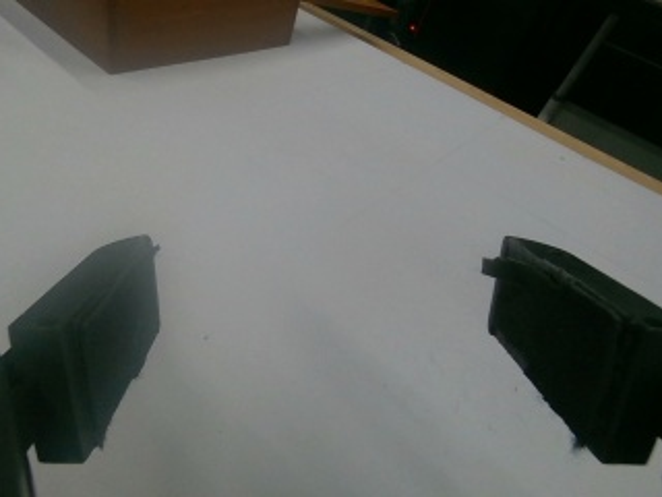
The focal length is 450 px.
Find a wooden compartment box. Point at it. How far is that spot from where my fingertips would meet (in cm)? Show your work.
Where the fingertips would meet: pixel (324, 274), depth ≈ 11.2 cm
Wooden compartment box: pixel (133, 36), depth ≈ 30.6 cm
Ahead = object depth - fingertip depth = 30.6 - 11.2 = 19.4 cm
Right of the fingertips ≈ -11.5 cm
Down from the fingertips ≈ -15.1 cm
Distance = √(ahead² + right² + down²) = √(19.4² + (-11.5)² + (-15.1)²) = 27.1 cm
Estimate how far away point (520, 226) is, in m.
0.295
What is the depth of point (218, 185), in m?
0.252
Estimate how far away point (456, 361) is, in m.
0.202
